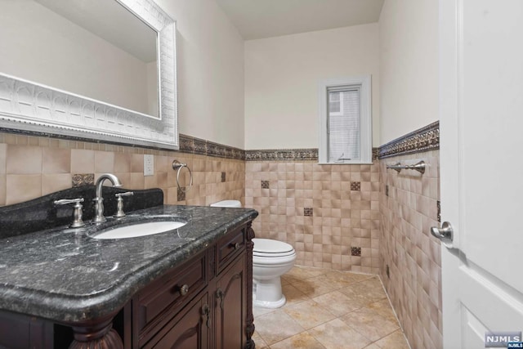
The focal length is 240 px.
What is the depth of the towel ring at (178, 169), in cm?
158.8
